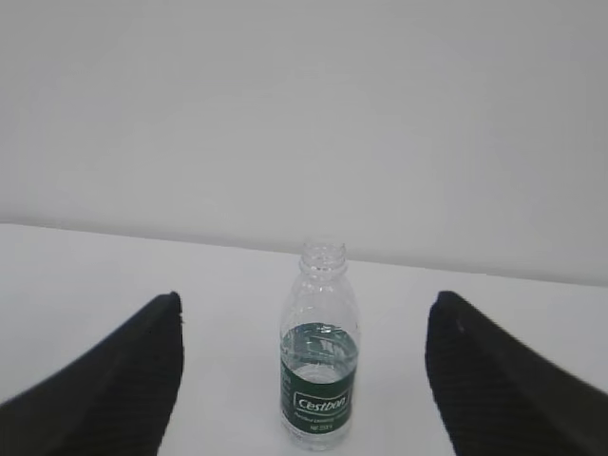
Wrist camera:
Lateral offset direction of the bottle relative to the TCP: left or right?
right
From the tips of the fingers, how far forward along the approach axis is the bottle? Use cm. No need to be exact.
15 centimetres
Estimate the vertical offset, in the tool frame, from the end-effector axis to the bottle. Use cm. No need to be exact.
down by 17 centimetres
